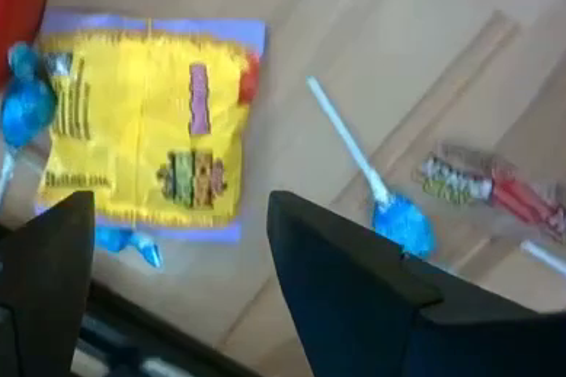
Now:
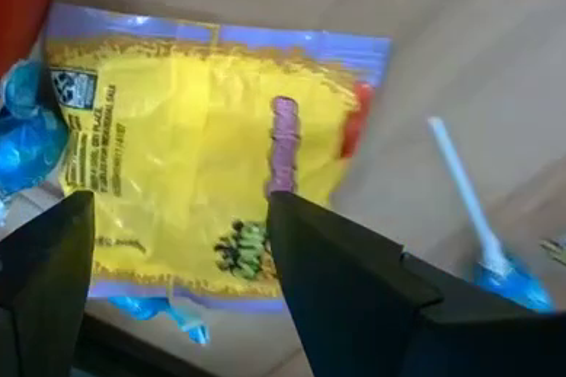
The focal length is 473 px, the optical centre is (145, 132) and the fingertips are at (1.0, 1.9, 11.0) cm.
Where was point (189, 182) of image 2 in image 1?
[136, 126]
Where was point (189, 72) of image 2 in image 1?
[133, 48]
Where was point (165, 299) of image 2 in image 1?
[130, 232]
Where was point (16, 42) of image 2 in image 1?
[19, 30]
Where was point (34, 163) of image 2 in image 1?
[32, 117]
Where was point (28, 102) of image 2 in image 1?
[27, 71]
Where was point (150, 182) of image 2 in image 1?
[109, 127]
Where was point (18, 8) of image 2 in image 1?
[21, 5]
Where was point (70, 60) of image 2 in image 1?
[56, 46]
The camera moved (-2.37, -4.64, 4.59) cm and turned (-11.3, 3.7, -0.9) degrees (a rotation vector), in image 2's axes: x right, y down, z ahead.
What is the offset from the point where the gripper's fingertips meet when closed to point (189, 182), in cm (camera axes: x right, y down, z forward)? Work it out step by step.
In image 1: (136, 126)
Lens distortion: small
With the camera's turn undone = (136, 126) rotated by (11.3, -3.7, 0.9) degrees = (106, 31)
Disparity in y = 31 − 182 = -151 px
Pixels from centre = 31 − 132 = -101 px
Depth = (focal length × move down − pixels from centre × move ahead) / disparity = (473 × (-4.64) − (-101) × 4.59) / (-151) = (-2194.72 − (-463.59)) / (-151) = -1731.13 / (-151) = 11.5 cm
Right of the camera = (x − centre x) × depth / focal length = (189 − 145) × 11.5 / 473 = 1.1 cm
Down from the camera = (y − centre y) × depth / focal length = (182 − 132) × 11.5 / 473 = 1.2 cm
From the fingertips = (right, down, depth) − fingertips = (1.1, 1.2, 11.5) − (1.0, 1.9, 11.0) = (0.1, -0.7, 0.5) cm
Between the fingers? maybe
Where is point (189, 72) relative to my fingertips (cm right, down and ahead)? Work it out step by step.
In image 1: (133, 48)
Lens distortion: small
With the camera's turn undone = (133, 48) rotated by (11.3, -3.7, 0.9) degrees = (103, -54)
Disparity in y = -54 − 72 = -126 px
Pixels from centre = -54 − 132 = -186 px
Depth = (focal length × move down − pixels from centre × move ahead) / disparity = (473 × (-4.64) − (-186) × 4.59) / (-126) = (-2194.72 − (-853.74)) / (-126) = -1340.98 / (-126) = 10.6 cm
Right of the camera = (x − centre x) × depth / focal length = (189 − 145) × 10.6 / 473 = 1.0 cm
Down from the camera = (y − centre y) × depth / focal length = (72 − 132) × 10.6 / 473 = -1.3 cm
From the fingertips = (right, down, depth) − fingertips = (1.0, -1.3, 10.6) − (1.0, 1.9, 11.0) = (0.0, -3.2, -0.4) cm
Between the fingers? no
